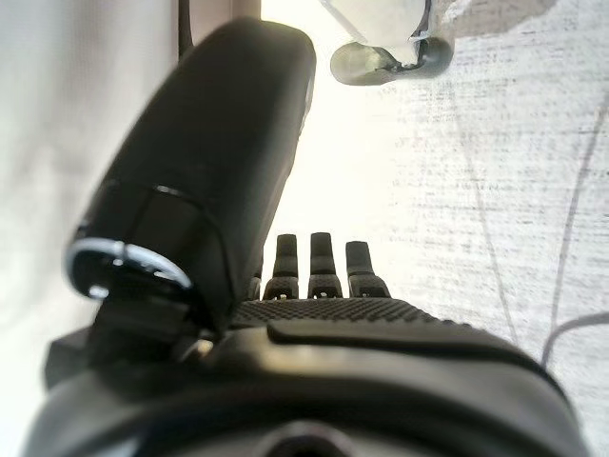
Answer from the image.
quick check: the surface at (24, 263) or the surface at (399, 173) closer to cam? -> surface at (24, 263)
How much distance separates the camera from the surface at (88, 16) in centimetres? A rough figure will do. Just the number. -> 33
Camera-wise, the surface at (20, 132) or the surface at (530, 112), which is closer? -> surface at (20, 132)
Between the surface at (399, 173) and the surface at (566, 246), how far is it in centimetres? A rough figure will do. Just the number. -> 31
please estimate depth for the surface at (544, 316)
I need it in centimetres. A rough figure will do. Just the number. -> 55
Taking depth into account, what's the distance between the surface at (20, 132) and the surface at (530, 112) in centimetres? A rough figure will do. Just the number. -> 74
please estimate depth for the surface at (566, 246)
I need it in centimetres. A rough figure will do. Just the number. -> 50
